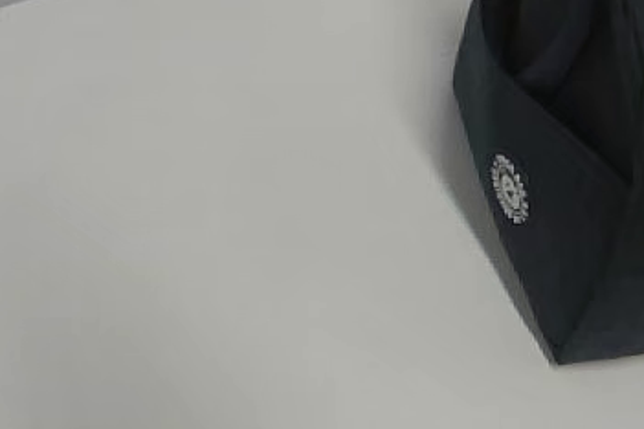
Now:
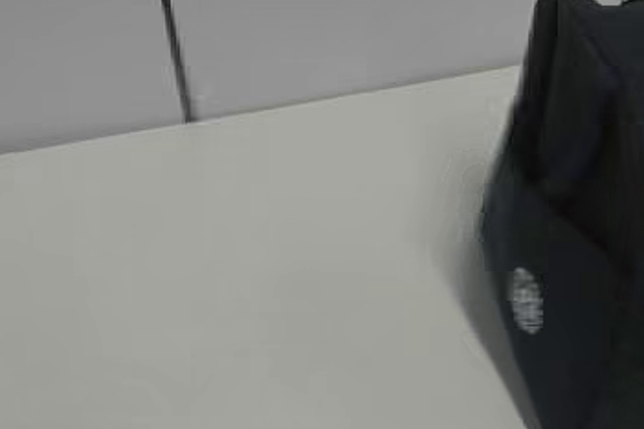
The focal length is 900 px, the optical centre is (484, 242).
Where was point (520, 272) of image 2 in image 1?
[501, 159]
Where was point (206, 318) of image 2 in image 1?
[176, 214]
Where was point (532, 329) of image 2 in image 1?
[518, 218]
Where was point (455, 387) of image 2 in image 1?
[445, 271]
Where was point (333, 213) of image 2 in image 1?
[292, 74]
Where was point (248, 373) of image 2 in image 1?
[230, 274]
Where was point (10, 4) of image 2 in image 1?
out of view
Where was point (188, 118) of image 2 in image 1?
out of view
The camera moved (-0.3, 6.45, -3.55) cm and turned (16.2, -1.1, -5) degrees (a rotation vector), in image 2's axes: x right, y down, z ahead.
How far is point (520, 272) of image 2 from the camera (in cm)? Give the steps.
Same point in image 1: (501, 159)
Lens distortion: small
Corrected for the turn = (501, 159) rotated by (-16.2, 1.1, 5) degrees = (515, 418)
Disparity in y = 418 - 272 = 146 px
Pixels from centre = 418 - 242 = 176 px
Depth = (focal length * move down - pixels from centre * move ahead) / disparity = (900 * 6.45 - 176 * (-3.55)) / 146 = (5805 - (-624.8)) / 146 = 6429.8 / 146 = 44.0 cm
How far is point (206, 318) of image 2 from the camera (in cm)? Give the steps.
Same point in image 1: (176, 214)
Lens distortion: small
Corrected for the turn = (176, 214) rotated by (-16.2, 1.1, 5) degrees = (179, 445)
Disparity in y = 445 - 318 = 127 px
Pixels from centre = 445 - 242 = 203 px
Depth = (focal length * move down - pixels from centre * move ahead) / disparity = (900 * 6.45 - 203 * (-3.55)) / 127 = (5805 - (-720.65)) / 127 = 6525.65 / 127 = 51.4 cm
